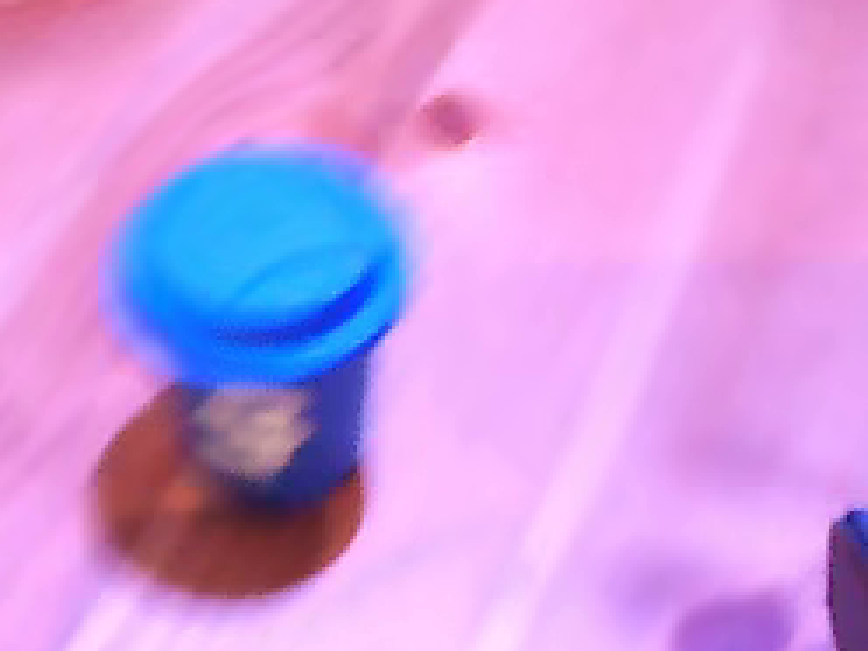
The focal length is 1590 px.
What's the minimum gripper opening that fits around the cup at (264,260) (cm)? 3.1 centimeters.
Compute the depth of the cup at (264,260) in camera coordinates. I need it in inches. 7.3 inches.
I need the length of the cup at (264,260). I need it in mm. 45 millimeters.
